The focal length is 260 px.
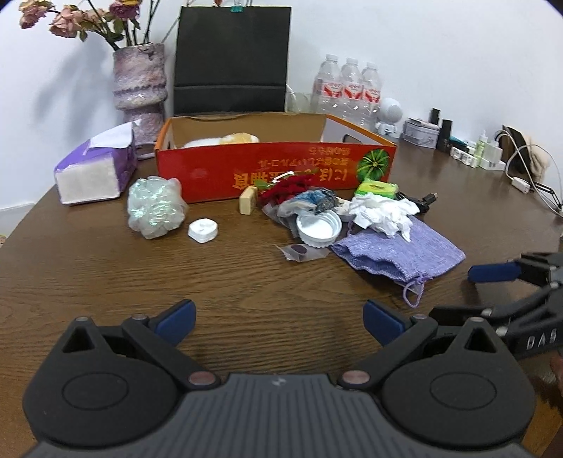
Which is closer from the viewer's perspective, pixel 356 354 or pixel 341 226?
pixel 356 354

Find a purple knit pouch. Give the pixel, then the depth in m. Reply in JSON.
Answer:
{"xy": [398, 252], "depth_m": 0.225}

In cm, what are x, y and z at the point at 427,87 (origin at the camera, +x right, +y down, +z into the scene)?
(50.5, -50.9, 68.7)

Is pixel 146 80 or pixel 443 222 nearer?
pixel 443 222

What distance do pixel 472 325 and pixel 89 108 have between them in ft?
2.751

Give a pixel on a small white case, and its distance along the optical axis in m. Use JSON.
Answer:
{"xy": [202, 229], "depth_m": 0.247}

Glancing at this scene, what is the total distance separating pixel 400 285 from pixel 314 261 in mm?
81

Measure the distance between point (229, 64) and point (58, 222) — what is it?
46.0 cm

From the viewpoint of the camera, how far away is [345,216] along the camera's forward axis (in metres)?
0.252

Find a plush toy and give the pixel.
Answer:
(225, 139)

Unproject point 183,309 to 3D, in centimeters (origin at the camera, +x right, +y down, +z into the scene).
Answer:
(-4.8, 3.6, 12.1)

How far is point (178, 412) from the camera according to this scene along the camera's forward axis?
1.76 inches

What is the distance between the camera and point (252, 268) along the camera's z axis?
8.67 inches

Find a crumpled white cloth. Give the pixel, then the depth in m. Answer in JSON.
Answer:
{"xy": [383, 210], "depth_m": 0.251}

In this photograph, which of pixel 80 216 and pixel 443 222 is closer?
pixel 80 216

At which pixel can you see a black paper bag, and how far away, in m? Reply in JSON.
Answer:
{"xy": [232, 60], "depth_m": 0.475}

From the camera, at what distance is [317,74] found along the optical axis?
24.38 inches

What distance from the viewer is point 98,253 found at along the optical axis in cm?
21.8

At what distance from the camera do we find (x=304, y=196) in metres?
0.255

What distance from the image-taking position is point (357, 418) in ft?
0.146

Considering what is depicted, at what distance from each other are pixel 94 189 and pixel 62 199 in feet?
0.198

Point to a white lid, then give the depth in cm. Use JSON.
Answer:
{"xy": [317, 227], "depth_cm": 24.0}

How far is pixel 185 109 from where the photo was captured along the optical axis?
50.9cm
